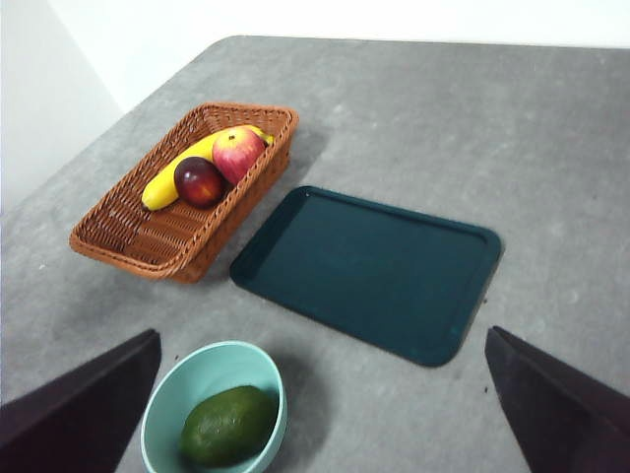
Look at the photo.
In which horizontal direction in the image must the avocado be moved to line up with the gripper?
right
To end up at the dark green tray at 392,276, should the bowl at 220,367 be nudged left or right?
right
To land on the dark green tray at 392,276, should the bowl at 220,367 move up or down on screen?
up
